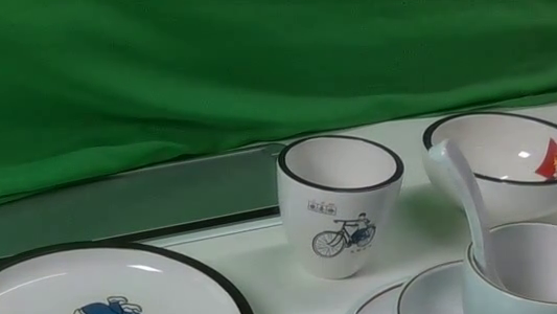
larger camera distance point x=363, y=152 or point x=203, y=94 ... Point x=203, y=94
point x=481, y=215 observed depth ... 51.0 centimeters
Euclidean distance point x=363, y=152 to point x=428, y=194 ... 13.0 centimeters
